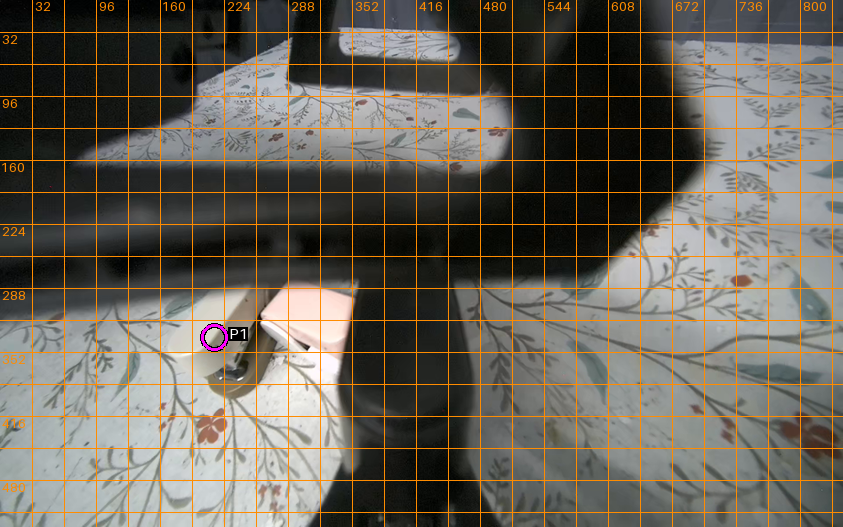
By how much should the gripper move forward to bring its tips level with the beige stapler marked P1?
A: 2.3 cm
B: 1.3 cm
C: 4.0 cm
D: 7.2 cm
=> C
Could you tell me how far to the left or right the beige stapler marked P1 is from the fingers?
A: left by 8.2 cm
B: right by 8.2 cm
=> A
